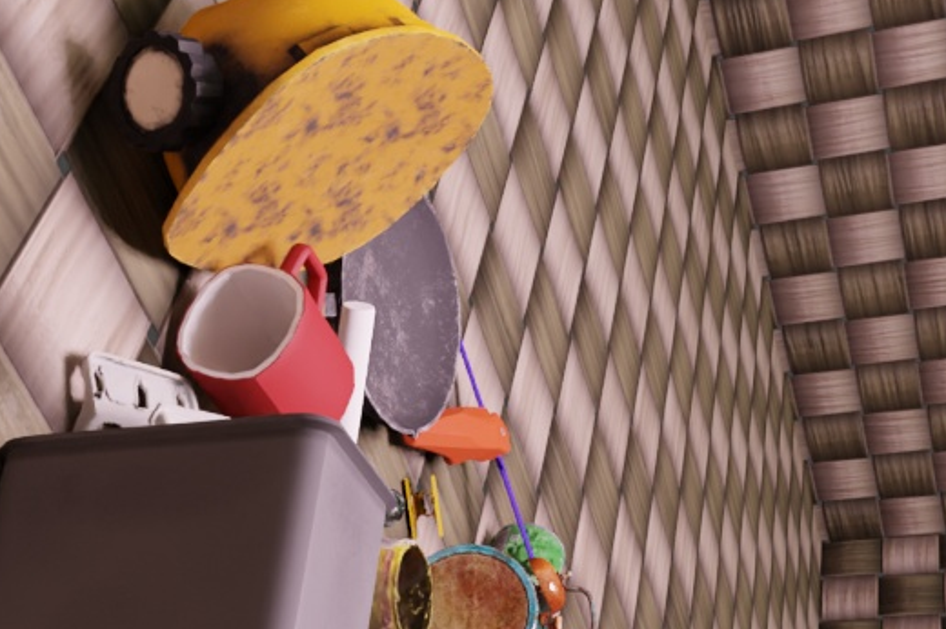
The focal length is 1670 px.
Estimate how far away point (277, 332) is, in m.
1.012
